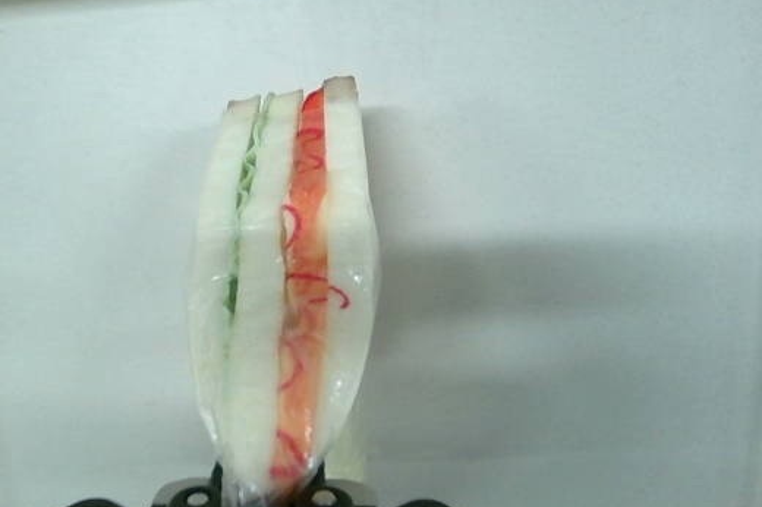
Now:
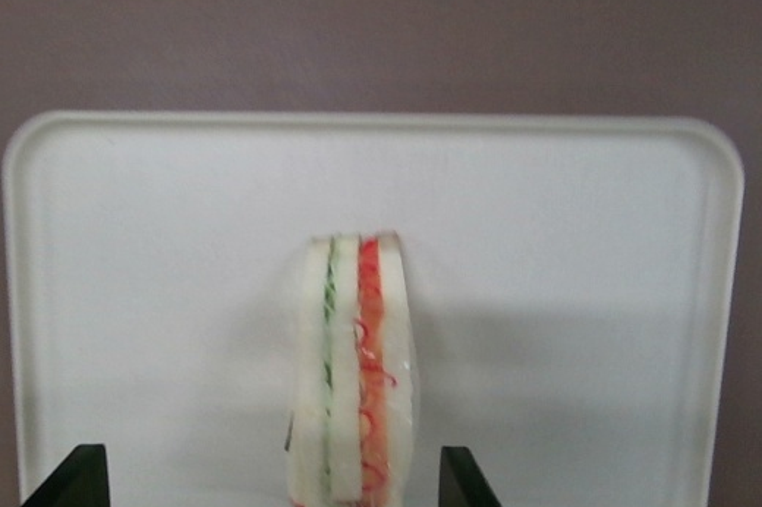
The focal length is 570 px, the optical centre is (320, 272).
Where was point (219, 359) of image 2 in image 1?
[172, 299]
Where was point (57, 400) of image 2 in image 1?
out of view
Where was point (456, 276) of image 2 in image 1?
[463, 161]
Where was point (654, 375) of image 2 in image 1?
[730, 267]
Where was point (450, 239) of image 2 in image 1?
[451, 113]
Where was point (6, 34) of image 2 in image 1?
out of view
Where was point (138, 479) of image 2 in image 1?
[95, 454]
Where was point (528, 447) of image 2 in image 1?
[570, 373]
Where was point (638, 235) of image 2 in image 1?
[703, 81]
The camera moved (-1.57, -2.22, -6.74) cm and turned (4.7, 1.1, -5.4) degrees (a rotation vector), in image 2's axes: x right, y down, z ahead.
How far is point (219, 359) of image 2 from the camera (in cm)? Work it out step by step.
In image 1: (172, 299)
Lens distortion: small
Corrected for the turn = (172, 299) rotated by (-4.7, -1.1, 5.4) degrees = (155, 332)
Parallax in x = 155 - 219 = -64 px
Pixels from centre = 155 - 320 = -165 px
Depth = (focal length · move right - pixels from centre · move ahead) / parallax = (570 · (-1.57) - (-165) · (-6.74)) / (-64) = (-894.9 - 1112.1) / (-64) = -2007 / (-64) = 31.4 cm
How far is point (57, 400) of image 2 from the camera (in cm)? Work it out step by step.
In image 1: out of view, so can't triangulate
Depth by eye ≈ 32.3 cm
